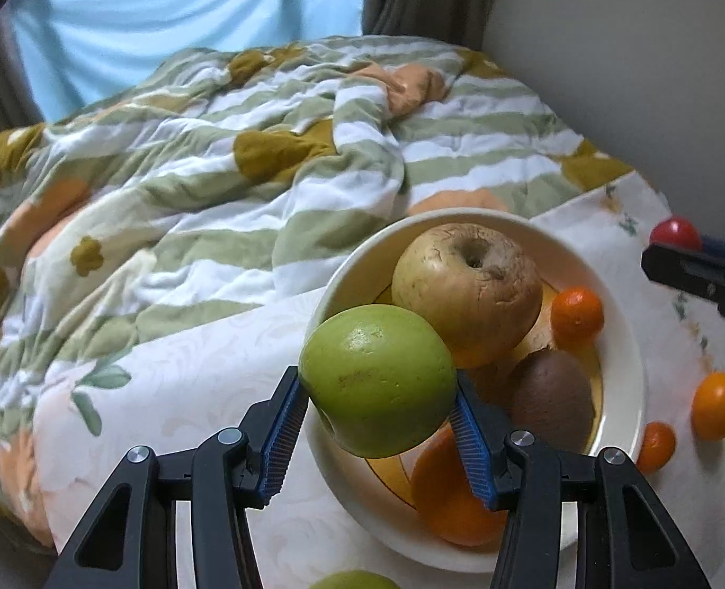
Depth to the spot at pixel (633, 186), please. Answer: around 26.2 centimeters
Would you say the large green apple at (377, 381) or the kiwi at (552, 391) is farther from the camera? Answer: the kiwi
What is the distance between the camera and the cream bowl at (629, 338)? Answer: around 15.2 centimeters
Compute the depth of the small mandarin at (577, 313) in camera coordinates. Answer: around 15.7 centimeters
Find the distance between the wrinkled yellow-brown apple at (467, 291) and the camera. Answer: around 12.4 centimeters
What is the distance between the camera and the spot at pixel (277, 157)? Answer: around 47.2 centimeters
Could you check if the spot at pixel (465, 562) is closer to the camera than 6 centimeters? Answer: no
Estimate how far from the lens the spot at pixel (461, 378) is. Answer: around 10.6 centimeters
